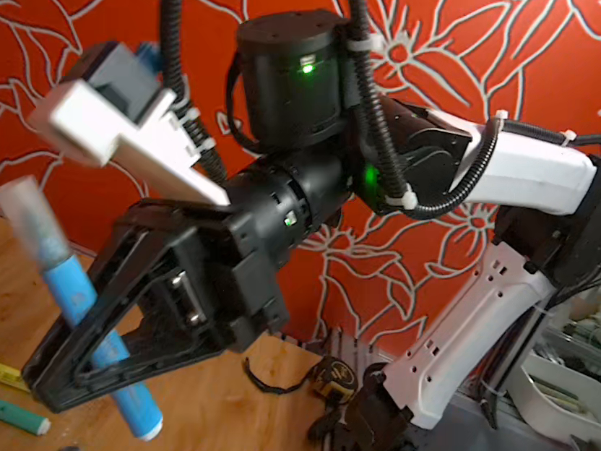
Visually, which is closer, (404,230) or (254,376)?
(254,376)

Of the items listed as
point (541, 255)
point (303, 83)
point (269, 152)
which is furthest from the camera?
point (541, 255)

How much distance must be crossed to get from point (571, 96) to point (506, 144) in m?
0.442

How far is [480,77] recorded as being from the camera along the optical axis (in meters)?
0.706

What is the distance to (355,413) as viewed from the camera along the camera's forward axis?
0.537 m

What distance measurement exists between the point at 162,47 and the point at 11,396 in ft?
1.496

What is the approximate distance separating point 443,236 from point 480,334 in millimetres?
334

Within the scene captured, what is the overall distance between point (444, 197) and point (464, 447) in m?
0.559

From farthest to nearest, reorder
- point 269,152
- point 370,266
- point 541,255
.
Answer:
point 370,266
point 541,255
point 269,152

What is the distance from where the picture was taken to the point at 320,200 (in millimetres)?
297

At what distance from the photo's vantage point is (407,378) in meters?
0.509

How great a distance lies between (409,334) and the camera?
874 millimetres

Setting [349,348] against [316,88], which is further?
[349,348]

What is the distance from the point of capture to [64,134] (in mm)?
205

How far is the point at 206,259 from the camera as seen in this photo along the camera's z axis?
0.776ft

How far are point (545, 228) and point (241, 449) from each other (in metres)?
0.408

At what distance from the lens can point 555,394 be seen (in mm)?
964

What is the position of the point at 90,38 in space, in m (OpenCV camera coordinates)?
(-0.320, -0.271, 0.751)

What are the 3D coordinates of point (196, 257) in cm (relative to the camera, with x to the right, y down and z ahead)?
(-4.8, 1.3, 23.4)

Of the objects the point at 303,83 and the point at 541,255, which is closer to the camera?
the point at 303,83

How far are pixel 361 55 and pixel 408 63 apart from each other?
48.7 cm

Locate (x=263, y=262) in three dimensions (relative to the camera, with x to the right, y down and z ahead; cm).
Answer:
(-1.7, 1.6, 23.9)

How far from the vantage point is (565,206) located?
1.368 feet
